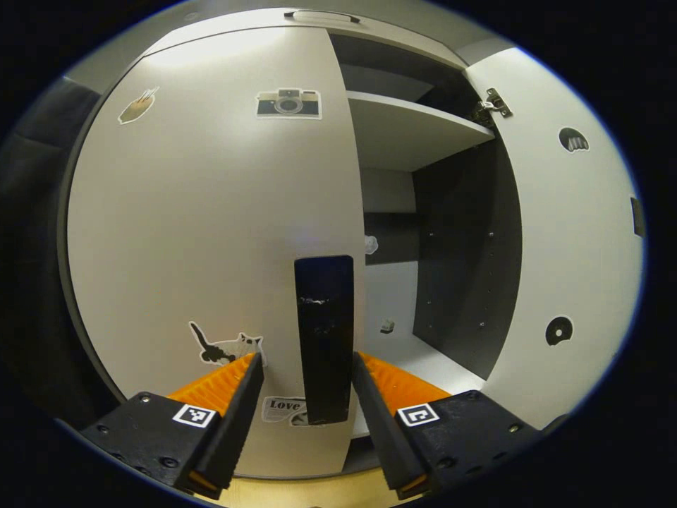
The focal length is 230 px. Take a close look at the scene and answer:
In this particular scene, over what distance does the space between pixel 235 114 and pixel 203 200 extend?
0.261 ft

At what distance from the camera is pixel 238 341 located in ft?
0.45

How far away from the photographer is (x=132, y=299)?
0.366 feet

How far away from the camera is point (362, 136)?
0.939 feet

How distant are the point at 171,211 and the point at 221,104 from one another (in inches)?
4.06

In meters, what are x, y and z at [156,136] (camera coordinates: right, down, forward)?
(-0.134, -0.105, 0.107)

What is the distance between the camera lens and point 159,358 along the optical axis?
11.9cm

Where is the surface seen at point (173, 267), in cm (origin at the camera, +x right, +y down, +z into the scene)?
(-10.9, 1.0, 12.1)

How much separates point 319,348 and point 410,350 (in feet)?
1.23

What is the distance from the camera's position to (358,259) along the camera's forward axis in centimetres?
15.3

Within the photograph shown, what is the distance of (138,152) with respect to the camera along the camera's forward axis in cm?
10.4

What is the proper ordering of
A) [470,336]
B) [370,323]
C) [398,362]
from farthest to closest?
[370,323]
[398,362]
[470,336]

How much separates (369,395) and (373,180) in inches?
16.81

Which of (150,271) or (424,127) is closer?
(150,271)

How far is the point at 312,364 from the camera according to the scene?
0.12 metres

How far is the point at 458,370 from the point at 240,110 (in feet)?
1.62

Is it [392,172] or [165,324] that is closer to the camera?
[165,324]

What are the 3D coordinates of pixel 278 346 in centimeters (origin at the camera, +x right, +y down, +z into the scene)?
(-4.1, 7.5, 14.4)

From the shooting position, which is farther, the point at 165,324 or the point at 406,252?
the point at 406,252

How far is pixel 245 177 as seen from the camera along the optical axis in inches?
5.19

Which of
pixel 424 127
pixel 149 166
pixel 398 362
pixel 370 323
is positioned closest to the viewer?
pixel 149 166

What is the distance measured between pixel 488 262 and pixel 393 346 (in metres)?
0.28

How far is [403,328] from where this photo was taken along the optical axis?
0.48 meters
